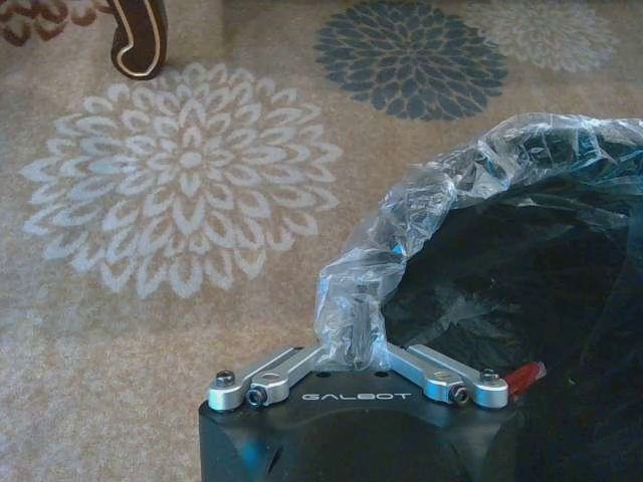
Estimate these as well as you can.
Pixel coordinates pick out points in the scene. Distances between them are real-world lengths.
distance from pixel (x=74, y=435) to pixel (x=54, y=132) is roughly forty-five centimetres
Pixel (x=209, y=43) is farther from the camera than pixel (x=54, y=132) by fourteen centimetres.
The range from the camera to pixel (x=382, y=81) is seventy-three centimetres.
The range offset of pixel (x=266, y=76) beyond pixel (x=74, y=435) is thirty centimetres.
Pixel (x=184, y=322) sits forty-seven centimetres from the camera.
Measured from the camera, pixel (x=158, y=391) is forty-three centimetres away.
